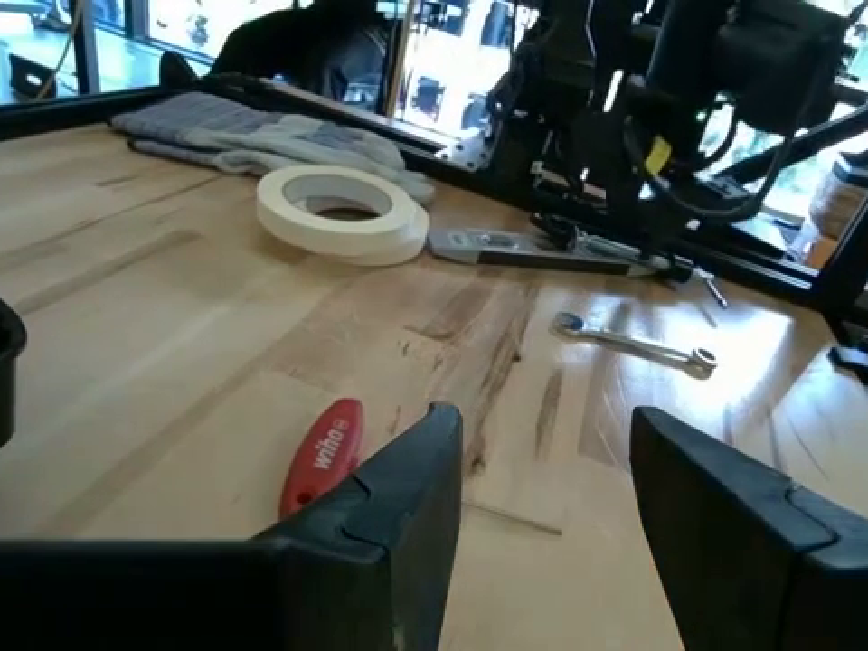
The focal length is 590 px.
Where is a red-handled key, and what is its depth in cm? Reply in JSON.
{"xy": [324, 462], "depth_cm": 25.7}
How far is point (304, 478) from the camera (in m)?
0.249
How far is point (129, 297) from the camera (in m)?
0.342
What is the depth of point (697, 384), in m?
0.423
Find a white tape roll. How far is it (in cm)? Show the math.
Pixel: (304, 188)
Edges: (259, 188), (425, 238)
Size in the image = √((425 − 259)² + (238 − 188)²) = 173 px
True size ≈ 12.7 cm
Depth = focal length × true size ÷ size in the image = 590 × 12.7 ÷ 173 = 43.3 cm
